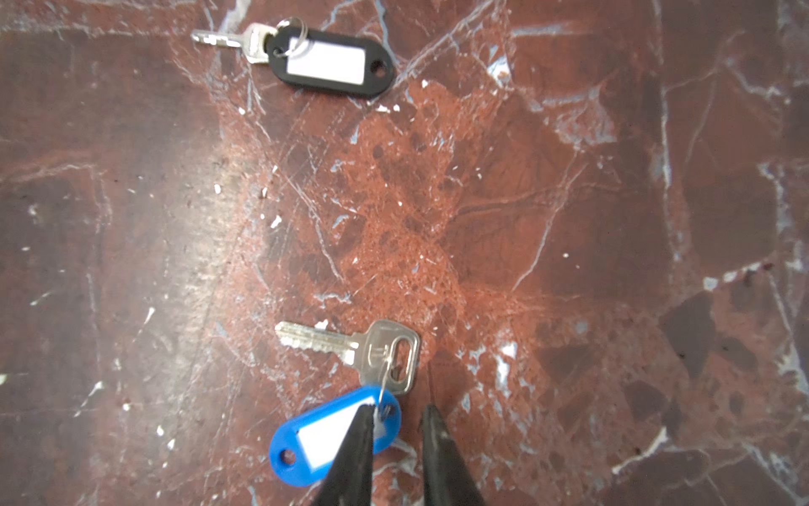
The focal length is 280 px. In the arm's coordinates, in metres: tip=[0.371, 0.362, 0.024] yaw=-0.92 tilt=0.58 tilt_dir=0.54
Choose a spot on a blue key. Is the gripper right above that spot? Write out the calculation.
Blue key: pixel (384, 354)
Spot straight below the gripper: (388, 405)
Error right in the image ≈ -0.001 m
Error up in the image ≈ 0.016 m
Image right, in the arm's axes = (cos(yaw), sin(yaw)) = (cos(-0.92), sin(-0.92)) = (0.606, -0.796)
Image up, in the arm's axes = (-sin(yaw), cos(yaw)) = (0.796, 0.606)
Move = error right * image right + error up * image up = -0.001 * (0.606, -0.796) + 0.016 * (0.796, 0.606) = (0.012, 0.010) m
Goal = tip + move = (0.371, 0.362) + (0.012, 0.010) = (0.383, 0.372) m
Length of the move = sqrt(0.012^2 + 0.010^2) = 0.016 m
Lined up (within 0.02 m)? 0.016 < 0.02, so yes
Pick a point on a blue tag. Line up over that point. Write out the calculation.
Blue tag: pixel (306, 442)
Spot straight below the gripper: (388, 405)
Error right in the image ≈ -0.029 m
Error up in the image ≈ -0.012 m
Image right, in the arm's axes = (cos(yaw), sin(yaw)) = (cos(-0.92), sin(-0.92)) = (0.606, -0.796)
Image up, in the arm's axes = (-sin(yaw), cos(yaw)) = (0.796, 0.606)
Move = error right * image right + error up * image up = -0.029 * (0.606, -0.796) + (-0.012) * (0.796, 0.606) = (-0.027, 0.016) m
Goal = tip + move = (0.371, 0.362) + (-0.027, 0.016) = (0.344, 0.378) m
Length of the move = sqrt((-0.027)^2 + 0.016^2) = 0.031 m
Lined up before moving (within 0.02 m)? 0.031 >= 0.02, so no
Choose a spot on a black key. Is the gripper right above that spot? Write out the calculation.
Black key: pixel (333, 61)
Spot straight below the gripper: (388, 405)
Error right in the image ≈ -0.022 m
Error up in the image ≈ 0.123 m
Image right, in the arm's axes = (cos(yaw), sin(yaw)) = (cos(-0.92), sin(-0.92)) = (0.606, -0.796)
Image up, in the arm's axes = (-sin(yaw), cos(yaw)) = (0.796, 0.606)
Move = error right * image right + error up * image up = -0.022 * (0.606, -0.796) + 0.123 * (0.796, 0.606) = (0.085, 0.092) m
Goal = tip + move = (0.371, 0.362) + (0.085, 0.092) = (0.456, 0.454) m
Length of the move = sqrt(0.085^2 + 0.092^2) = 0.125 m
Lined up (within 0.02 m)? 0.125 >= 0.02, so no
